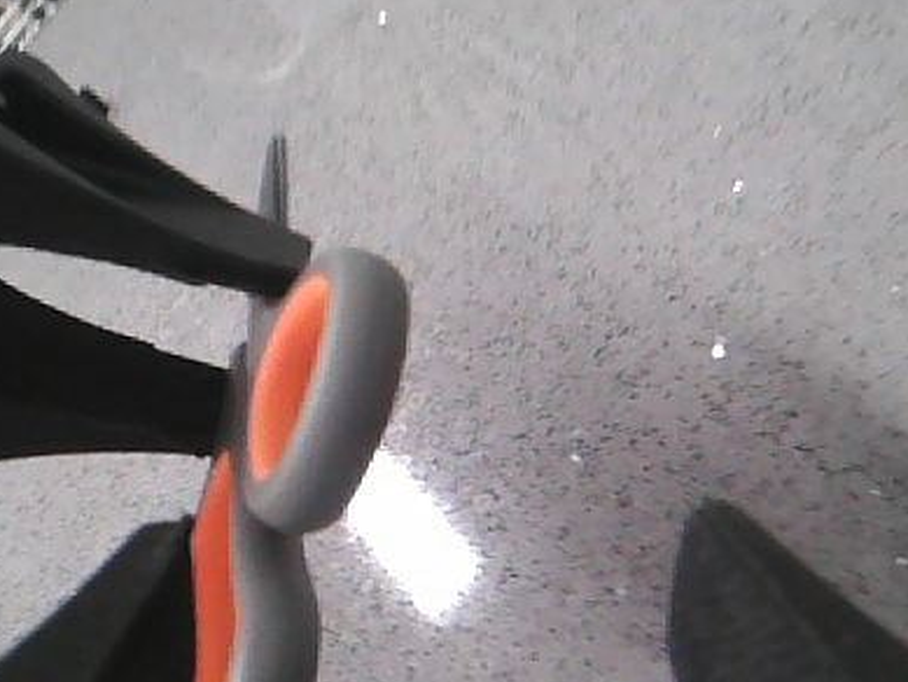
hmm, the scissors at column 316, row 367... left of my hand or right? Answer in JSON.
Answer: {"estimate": "left"}
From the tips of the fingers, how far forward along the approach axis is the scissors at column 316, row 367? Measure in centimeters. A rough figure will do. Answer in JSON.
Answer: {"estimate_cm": 4}
